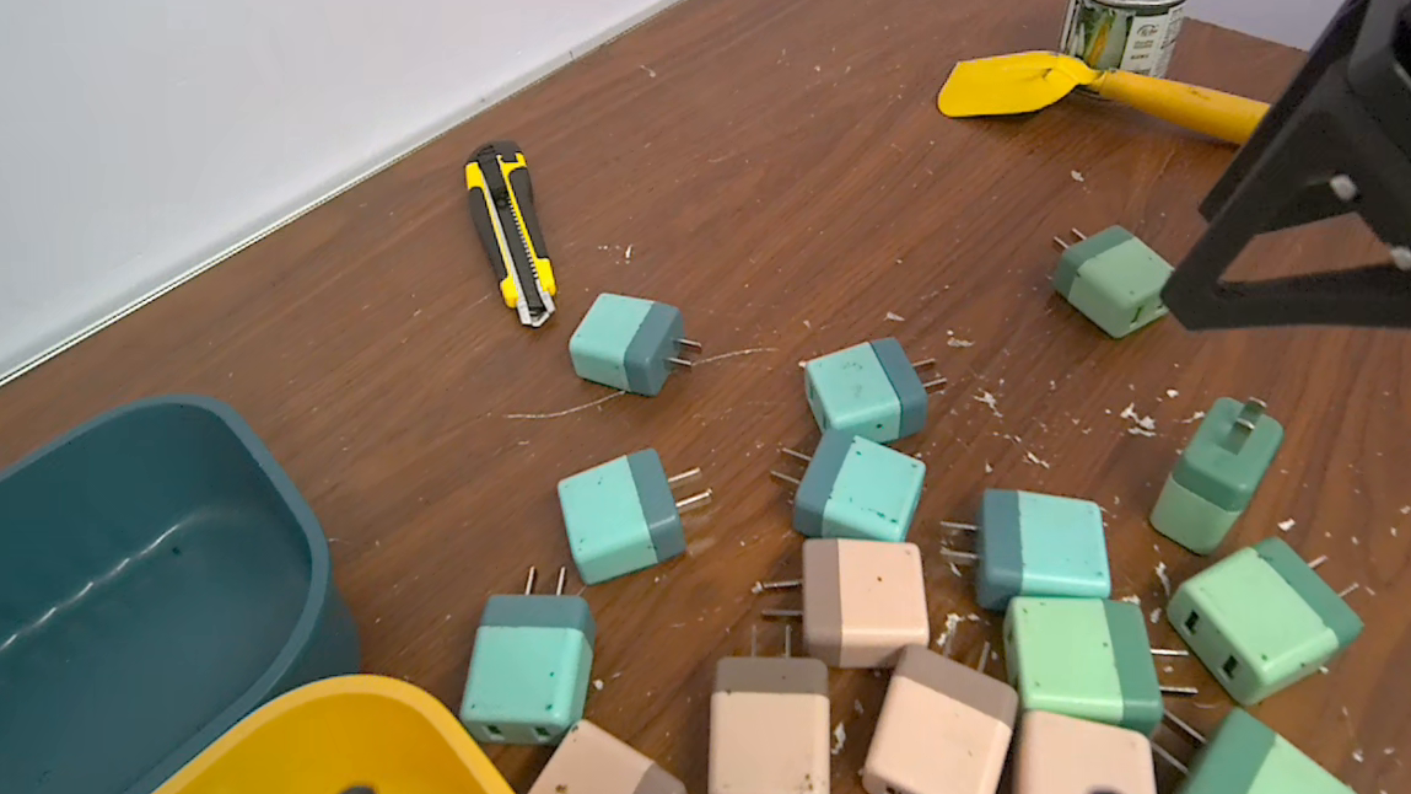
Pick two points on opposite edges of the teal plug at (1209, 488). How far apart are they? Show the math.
True size ≈ 6.1 cm
Opposite edges: (1178, 541), (1260, 402)
Size in pixels = √((1260 - 1178)² + (541 - 402)²) = 161 px
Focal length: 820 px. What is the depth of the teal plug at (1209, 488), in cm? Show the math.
Distance from the camera = focal length · true size / size in pixels = 820 · 6.1 / 161 = 31.1 cm
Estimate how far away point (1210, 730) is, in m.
0.293
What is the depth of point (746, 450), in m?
0.384
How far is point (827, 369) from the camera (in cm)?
37.9
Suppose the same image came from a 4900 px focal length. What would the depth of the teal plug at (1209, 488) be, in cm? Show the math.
Distance from the camera = focal length · true size / size in pixels = 4900 · 6.1 / 161 = 185.7 cm
